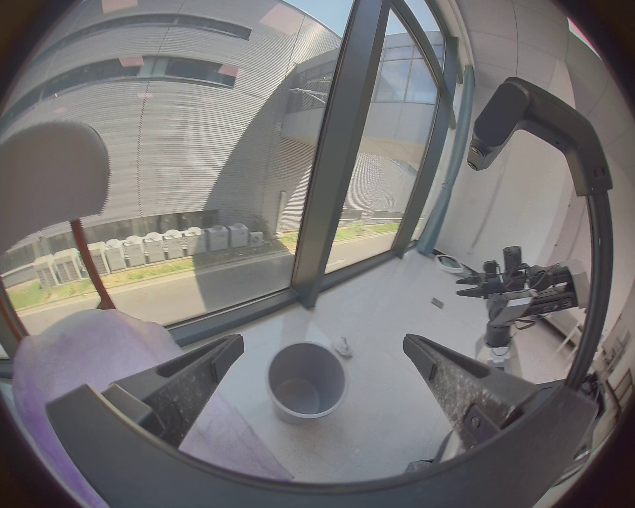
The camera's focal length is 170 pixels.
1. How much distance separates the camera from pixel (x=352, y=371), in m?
~0.655 m
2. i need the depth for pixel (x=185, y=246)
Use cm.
~51.5 cm
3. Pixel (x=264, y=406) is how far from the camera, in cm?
~45.7 cm
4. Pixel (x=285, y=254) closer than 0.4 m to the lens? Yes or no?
no
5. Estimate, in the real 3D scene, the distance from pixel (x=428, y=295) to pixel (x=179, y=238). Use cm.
~174.8 cm
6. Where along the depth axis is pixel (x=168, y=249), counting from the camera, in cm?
~47.4 cm
